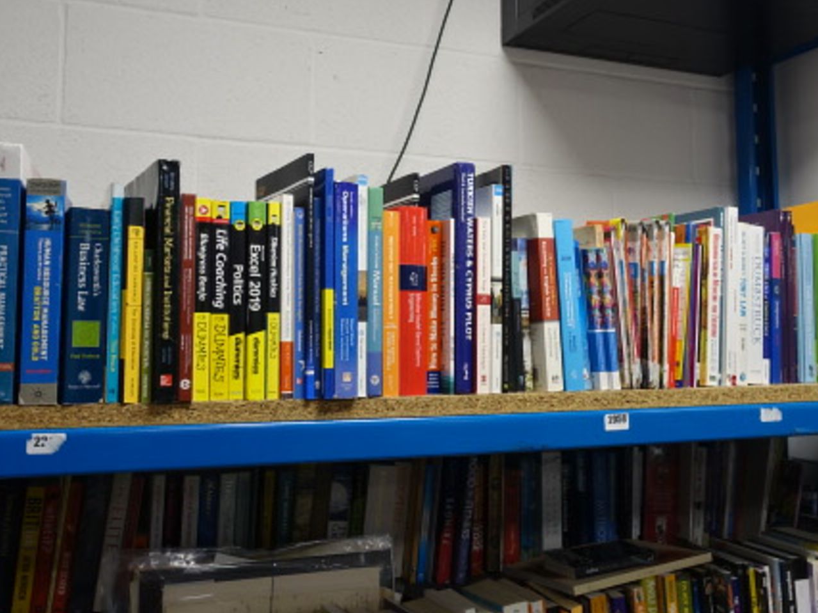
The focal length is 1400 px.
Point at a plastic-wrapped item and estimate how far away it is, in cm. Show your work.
Location: (246, 583)
Edges: (106, 595), (391, 568)
Size in the image = sqrt((391 - 106)^2 + (595 - 568)^2) = 286 px
Actual size ≈ 37.3 cm
Distance from the camera = focal length * actual size / size in the image = 1400 * 37.3 / 286 = 182.6 cm
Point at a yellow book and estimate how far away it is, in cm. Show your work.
Location: (202, 301)
Edges: (199, 401), (204, 197)
Size in the image = sqrt((204 - 199)^2 + (401 - 197)^2) = 204 px
Actual size ≈ 23.2 cm
Distance from the camera = focal length * actual size / size in the image = 1400 * 23.2 / 204 = 159.2 cm
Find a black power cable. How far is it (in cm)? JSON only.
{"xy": [449, 1], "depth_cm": 236.7}
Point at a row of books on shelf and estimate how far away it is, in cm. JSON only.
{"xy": [410, 288], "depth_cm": 173.1}
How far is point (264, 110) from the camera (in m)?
2.203
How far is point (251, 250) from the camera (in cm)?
163.3
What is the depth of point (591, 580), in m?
1.939
